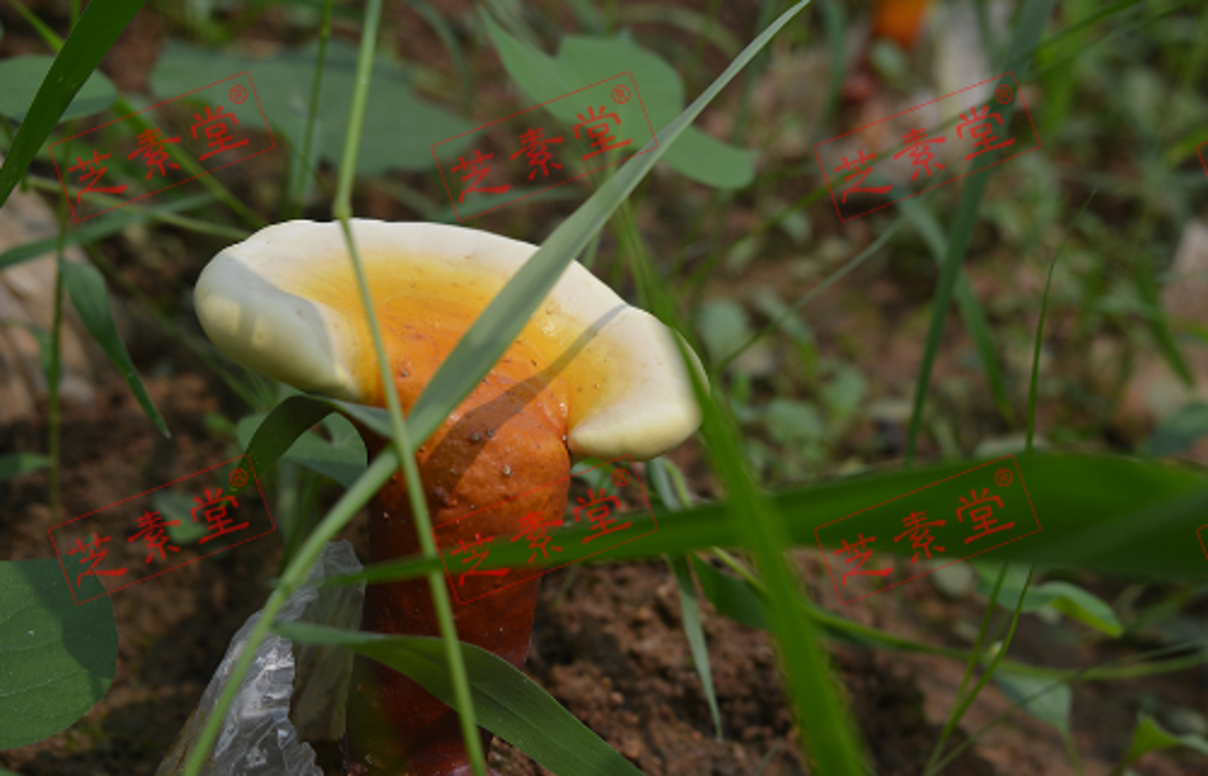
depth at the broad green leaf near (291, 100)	13.5 inches
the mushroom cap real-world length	3.2 inches
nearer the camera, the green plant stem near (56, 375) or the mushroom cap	the mushroom cap
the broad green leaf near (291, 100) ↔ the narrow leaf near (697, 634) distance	6.7 inches
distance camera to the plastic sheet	9.3 inches
